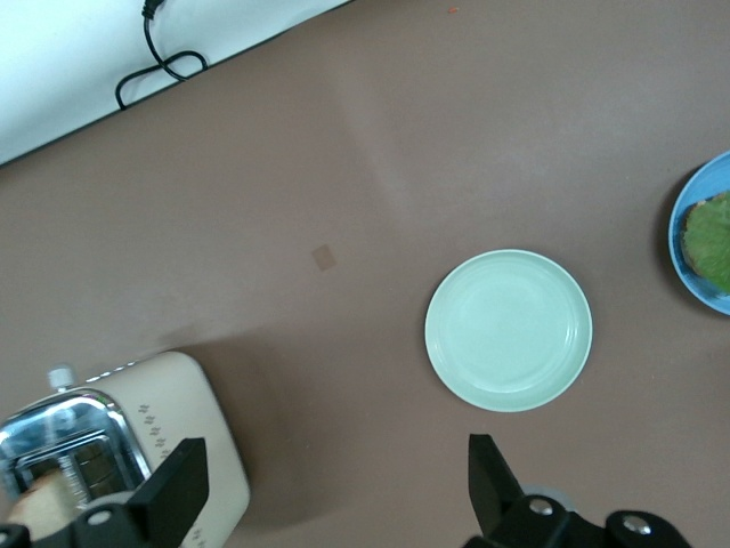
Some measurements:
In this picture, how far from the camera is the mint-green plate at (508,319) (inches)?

Measured from the camera, the mint-green plate at (508,319) is 21.7 inches away.

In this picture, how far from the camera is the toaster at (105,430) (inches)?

Measured from the camera, the toaster at (105,430) is 16.8 inches away.

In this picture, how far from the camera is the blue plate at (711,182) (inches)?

Measured from the camera, the blue plate at (711,182) is 20.4 inches away.

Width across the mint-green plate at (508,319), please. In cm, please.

From the image, the width of the mint-green plate at (508,319) is estimated at 20.0 centimetres.

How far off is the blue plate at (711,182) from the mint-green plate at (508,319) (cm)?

The distance separating the mint-green plate at (508,319) and the blue plate at (711,182) is roughly 28.5 centimetres.

